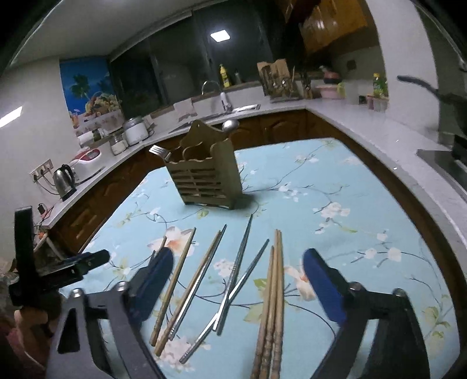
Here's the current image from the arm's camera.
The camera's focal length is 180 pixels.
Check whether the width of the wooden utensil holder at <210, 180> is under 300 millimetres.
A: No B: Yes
B
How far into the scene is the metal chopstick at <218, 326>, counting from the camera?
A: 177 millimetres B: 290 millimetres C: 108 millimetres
A
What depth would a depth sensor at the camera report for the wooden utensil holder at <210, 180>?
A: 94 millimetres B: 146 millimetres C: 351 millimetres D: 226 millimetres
C
